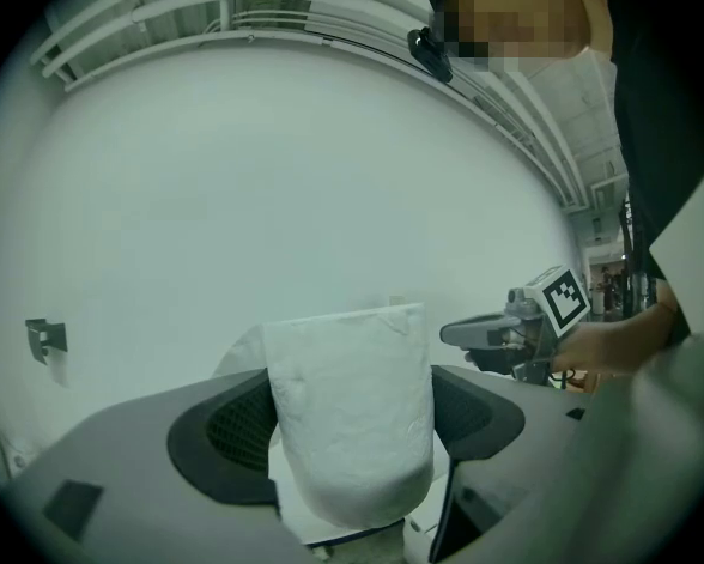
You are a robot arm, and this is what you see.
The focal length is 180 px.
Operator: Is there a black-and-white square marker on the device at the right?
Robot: Yes, there is.
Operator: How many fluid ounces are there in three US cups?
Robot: Three US cups hold 24 US fluid ounces.
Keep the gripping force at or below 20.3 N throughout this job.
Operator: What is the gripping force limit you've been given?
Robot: 20.3 N
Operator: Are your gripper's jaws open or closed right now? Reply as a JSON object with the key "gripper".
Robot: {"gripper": "open"}
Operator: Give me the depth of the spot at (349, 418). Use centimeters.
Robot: 7.1
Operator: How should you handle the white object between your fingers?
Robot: Hold it with a gentle, even grip so you don't crush or dent it.
